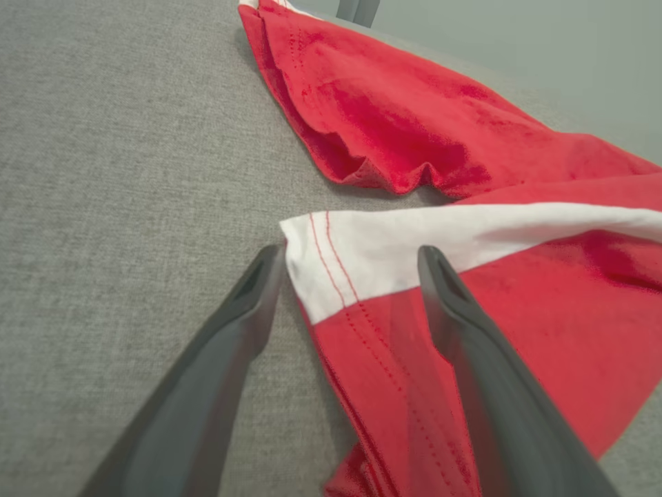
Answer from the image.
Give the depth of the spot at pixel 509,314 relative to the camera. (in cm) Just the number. 12.1
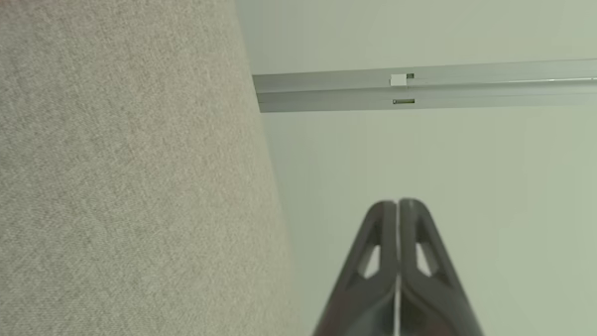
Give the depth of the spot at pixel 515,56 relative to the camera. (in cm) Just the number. 66.4
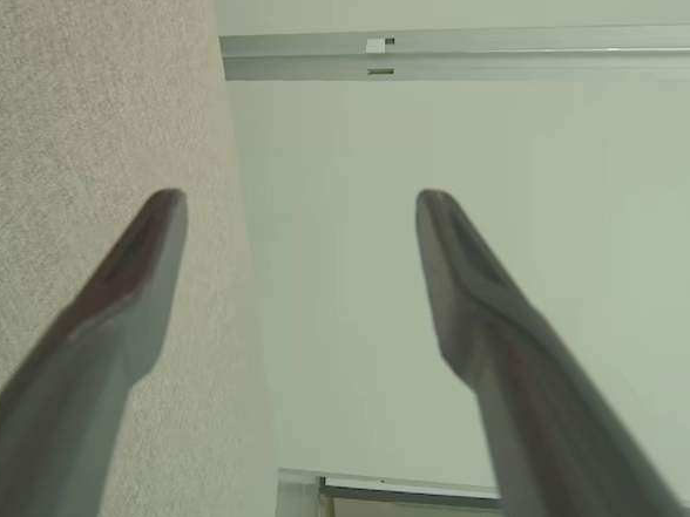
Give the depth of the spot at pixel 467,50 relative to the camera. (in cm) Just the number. 71.1
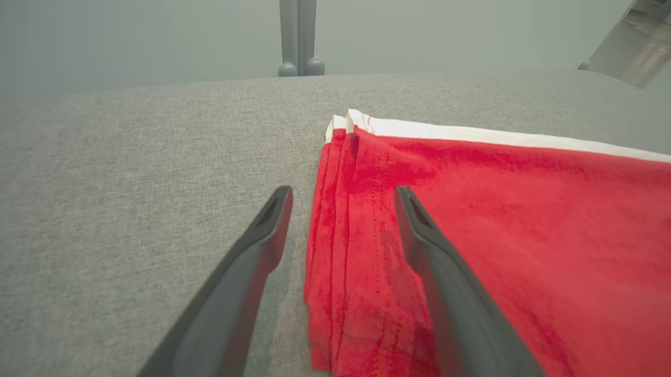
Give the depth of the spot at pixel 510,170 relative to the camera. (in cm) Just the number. 15.2
